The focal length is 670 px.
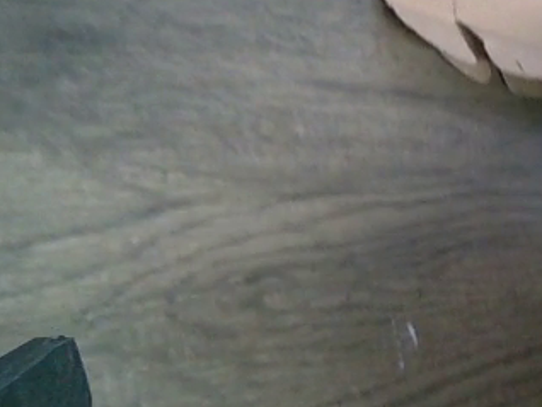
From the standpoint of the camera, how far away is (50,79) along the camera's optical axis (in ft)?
1.05

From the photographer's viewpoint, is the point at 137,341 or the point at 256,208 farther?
the point at 256,208

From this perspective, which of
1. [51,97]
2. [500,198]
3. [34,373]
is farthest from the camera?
[500,198]

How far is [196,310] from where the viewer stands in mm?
320

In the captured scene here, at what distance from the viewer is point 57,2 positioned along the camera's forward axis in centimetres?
33.2

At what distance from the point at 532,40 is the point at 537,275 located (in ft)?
0.56

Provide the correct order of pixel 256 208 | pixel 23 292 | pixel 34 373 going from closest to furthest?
pixel 34 373 → pixel 23 292 → pixel 256 208

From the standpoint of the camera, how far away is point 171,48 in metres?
0.35

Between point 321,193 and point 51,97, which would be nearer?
point 51,97

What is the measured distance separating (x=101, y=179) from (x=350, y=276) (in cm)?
13.2

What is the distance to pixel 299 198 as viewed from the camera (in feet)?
1.16

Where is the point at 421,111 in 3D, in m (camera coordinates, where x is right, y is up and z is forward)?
(0.093, 0.057, 0.404)

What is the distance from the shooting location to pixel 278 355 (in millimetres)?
329

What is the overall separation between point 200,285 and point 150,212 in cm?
4.1

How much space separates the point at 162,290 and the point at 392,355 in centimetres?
12.3

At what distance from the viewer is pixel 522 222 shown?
0.41 m

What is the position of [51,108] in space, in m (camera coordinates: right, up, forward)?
(-0.097, 0.044, 0.318)

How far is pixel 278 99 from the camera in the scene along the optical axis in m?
0.37

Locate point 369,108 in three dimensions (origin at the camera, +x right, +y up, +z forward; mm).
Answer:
(58, 56, 388)

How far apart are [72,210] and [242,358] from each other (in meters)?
0.10

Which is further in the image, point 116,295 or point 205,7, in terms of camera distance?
point 205,7

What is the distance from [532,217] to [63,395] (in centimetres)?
37.4

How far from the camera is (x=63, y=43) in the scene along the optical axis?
0.33 m
